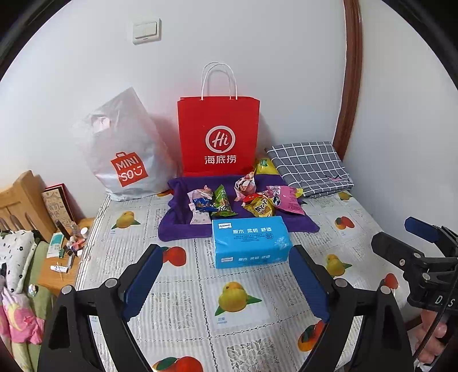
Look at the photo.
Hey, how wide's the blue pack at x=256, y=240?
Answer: About 3.8 in
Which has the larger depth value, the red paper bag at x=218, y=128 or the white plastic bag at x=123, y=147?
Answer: The red paper bag
